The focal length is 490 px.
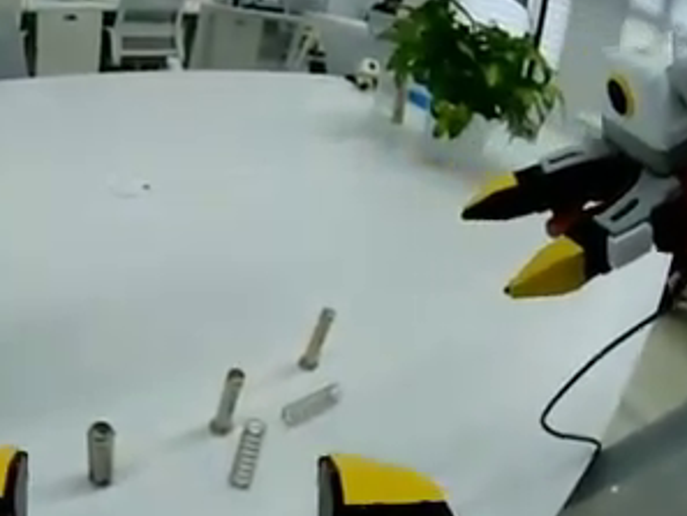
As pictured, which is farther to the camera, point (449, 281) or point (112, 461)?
point (449, 281)

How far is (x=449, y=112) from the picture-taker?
90.4 cm

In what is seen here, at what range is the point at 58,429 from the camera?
27.4cm

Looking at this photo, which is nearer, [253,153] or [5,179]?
[5,179]

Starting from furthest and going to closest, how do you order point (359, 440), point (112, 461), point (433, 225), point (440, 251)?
point (433, 225)
point (440, 251)
point (359, 440)
point (112, 461)

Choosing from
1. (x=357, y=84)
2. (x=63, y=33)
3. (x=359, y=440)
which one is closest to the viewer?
(x=359, y=440)

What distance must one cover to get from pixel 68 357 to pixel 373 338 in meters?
0.276

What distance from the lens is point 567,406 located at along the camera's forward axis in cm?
46.4

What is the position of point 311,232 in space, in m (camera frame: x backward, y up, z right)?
(-0.603, 0.031, -0.040)

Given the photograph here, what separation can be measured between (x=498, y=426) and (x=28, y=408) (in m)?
0.386

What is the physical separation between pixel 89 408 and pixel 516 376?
1.328ft

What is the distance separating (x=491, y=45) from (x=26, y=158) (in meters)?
0.833

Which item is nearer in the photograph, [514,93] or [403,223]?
[403,223]

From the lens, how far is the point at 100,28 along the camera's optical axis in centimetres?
244.8

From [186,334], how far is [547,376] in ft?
1.250

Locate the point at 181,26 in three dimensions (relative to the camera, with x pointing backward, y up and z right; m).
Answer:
(-2.832, 1.532, -0.986)

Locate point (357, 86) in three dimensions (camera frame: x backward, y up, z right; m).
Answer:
(-1.484, 0.530, 0.064)

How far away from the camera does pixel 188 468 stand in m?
0.290

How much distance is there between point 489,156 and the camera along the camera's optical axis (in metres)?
1.195

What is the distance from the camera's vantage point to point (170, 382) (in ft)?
1.134

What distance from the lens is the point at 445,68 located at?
87.5cm

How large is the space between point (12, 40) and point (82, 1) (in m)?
2.006

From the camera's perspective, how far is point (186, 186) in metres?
0.621
